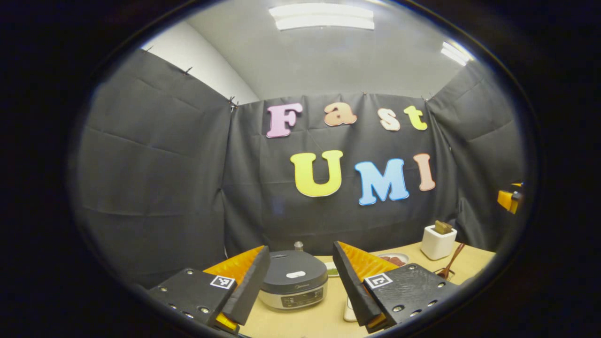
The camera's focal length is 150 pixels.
Is it the point at (233,206) or the point at (268,73) that's farther from the camera?

the point at (268,73)

Is it the point at (349,68) or the point at (347,173) that's farther from the camera?

the point at (349,68)

Is it the point at (384,231) or the point at (286,75) that's farther from the camera?

the point at (286,75)

quick q: the point at (233,218) under 200 cm from the cam? Return a boolean.

true

Between the point at (233,218) and the point at (233,206), what's the distance? A rough figure will do.

10 cm

